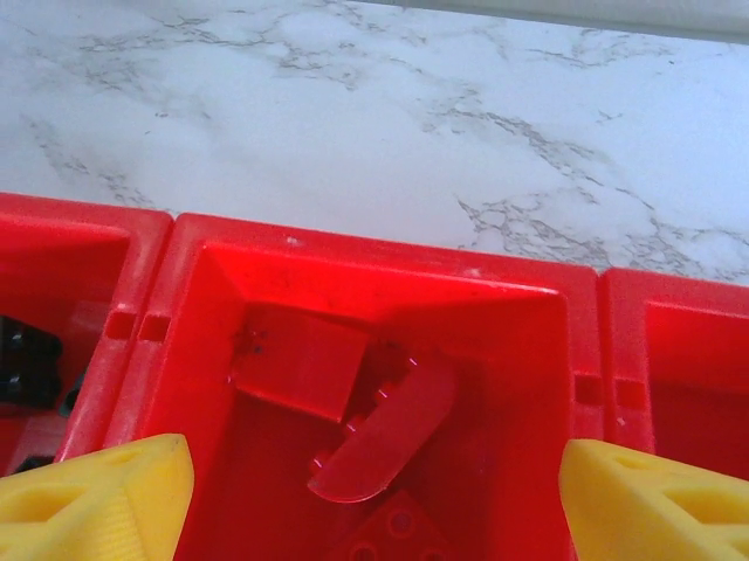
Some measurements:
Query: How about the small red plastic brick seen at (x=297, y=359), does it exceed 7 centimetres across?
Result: Nope.
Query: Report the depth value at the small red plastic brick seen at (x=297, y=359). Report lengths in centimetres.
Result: Around 15.9 centimetres.
